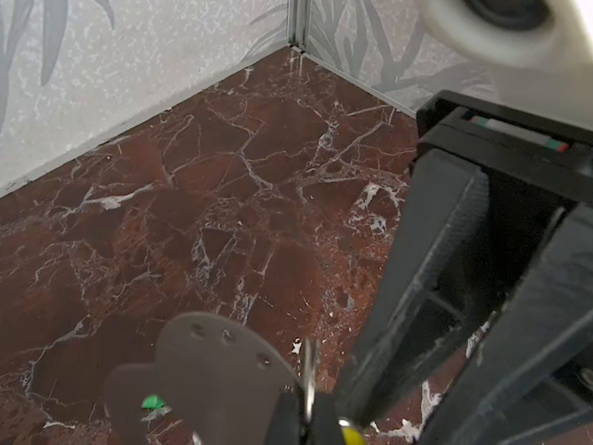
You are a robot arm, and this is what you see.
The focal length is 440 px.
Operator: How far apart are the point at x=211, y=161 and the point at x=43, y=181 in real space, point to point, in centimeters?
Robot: It comes to 21.7 centimeters.
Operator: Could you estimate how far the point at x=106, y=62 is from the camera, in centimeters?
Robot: 61.6 centimeters or so.
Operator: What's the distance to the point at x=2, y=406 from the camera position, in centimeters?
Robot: I'd estimate 42.6 centimeters.
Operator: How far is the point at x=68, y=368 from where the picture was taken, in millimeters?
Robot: Roughly 448 millimeters.
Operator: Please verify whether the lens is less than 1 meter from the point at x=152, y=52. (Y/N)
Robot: Y.
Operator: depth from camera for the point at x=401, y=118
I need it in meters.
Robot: Roughly 0.708 meters.
